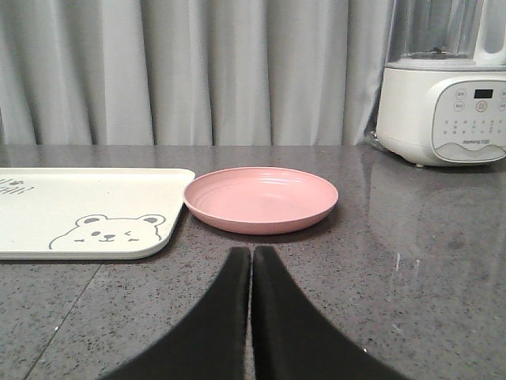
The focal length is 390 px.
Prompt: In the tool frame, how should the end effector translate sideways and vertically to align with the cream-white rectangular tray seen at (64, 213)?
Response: left 23.1 cm, then down 14.6 cm

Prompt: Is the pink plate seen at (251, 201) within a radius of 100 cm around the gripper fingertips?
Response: yes

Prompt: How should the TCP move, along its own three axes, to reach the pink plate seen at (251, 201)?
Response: right 0.1 cm, then down 14.8 cm, then forward 37.7 cm

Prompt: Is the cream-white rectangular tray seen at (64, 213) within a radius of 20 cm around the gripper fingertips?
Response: no

